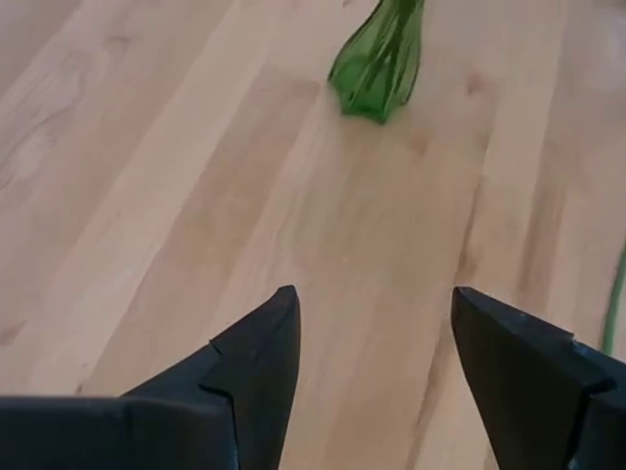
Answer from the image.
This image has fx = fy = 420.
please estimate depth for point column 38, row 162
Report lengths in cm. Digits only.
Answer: 28.1
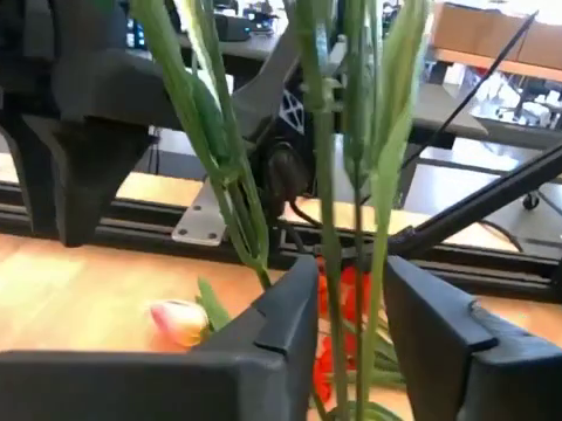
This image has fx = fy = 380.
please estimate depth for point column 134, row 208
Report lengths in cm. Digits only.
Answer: 45.3
